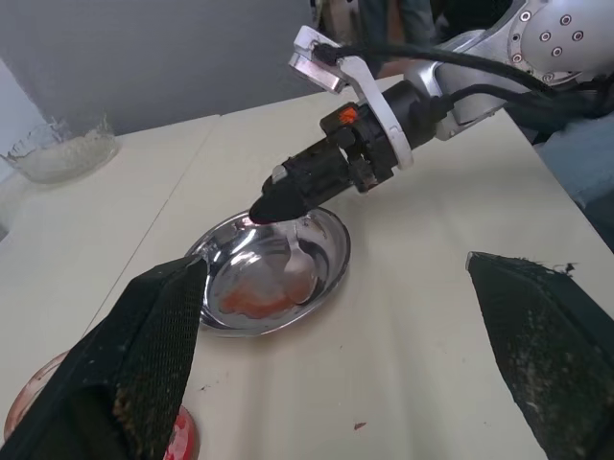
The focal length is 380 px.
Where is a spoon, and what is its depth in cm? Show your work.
Location: (299, 272)
Endpoints: (287, 263), (314, 263)
Size in pixels = 314 - 287 = 27 px
Actual size ~ 2.3 cm
Distance from the camera = focal length * actual size / size in pixels = 380 * 2.3 / 27 = 32.4 cm
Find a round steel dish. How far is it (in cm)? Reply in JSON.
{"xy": [246, 302], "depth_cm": 28.8}
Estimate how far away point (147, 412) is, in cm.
6.4
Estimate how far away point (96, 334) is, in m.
0.062
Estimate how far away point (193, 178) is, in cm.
48.5
